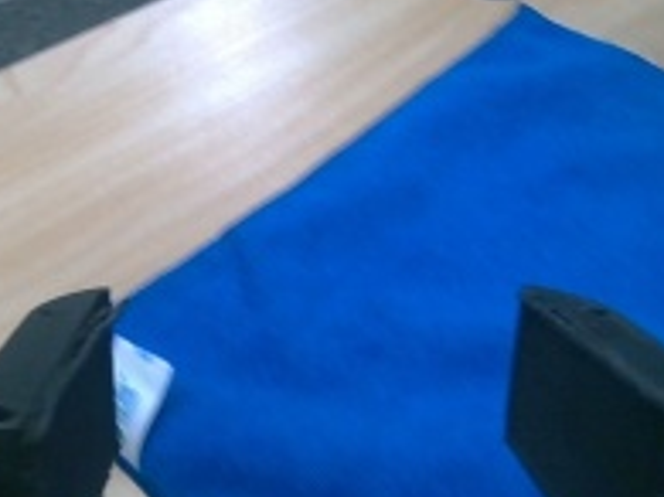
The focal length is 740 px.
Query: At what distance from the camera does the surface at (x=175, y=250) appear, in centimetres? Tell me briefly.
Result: The estimated depth of the surface at (x=175, y=250) from the camera is 27.6 cm.
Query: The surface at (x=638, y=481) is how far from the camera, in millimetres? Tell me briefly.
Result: Seen from the camera, the surface at (x=638, y=481) lies at a depth of 78 mm.
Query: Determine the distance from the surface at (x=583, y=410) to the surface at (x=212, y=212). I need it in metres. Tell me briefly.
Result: Straight-line distance, the surface at (x=583, y=410) to the surface at (x=212, y=212): 0.217 m.
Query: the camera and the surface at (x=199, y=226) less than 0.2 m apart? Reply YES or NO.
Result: NO
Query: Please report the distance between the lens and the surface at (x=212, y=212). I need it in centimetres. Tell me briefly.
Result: In camera coordinates, the surface at (x=212, y=212) has a depth of 28.9 cm.
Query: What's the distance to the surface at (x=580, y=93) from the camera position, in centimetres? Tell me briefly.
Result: The surface at (x=580, y=93) sits 34.7 cm from the camera.
